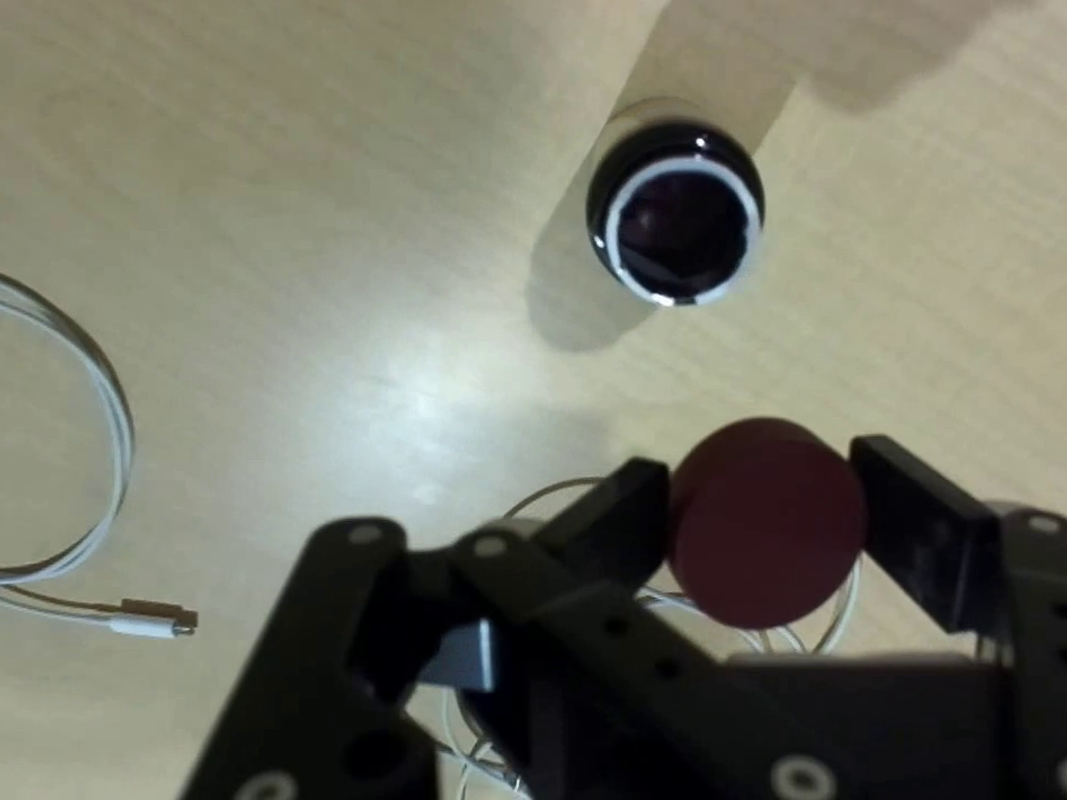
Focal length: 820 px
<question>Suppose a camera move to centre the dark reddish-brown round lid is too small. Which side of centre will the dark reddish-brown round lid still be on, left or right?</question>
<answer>right</answer>
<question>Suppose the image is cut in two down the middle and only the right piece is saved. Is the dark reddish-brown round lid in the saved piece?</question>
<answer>yes</answer>
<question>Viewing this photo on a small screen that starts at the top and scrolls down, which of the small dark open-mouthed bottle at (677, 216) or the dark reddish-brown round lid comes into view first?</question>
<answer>the small dark open-mouthed bottle</answer>
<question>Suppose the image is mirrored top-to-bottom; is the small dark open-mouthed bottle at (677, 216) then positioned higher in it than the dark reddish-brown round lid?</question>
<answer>no</answer>
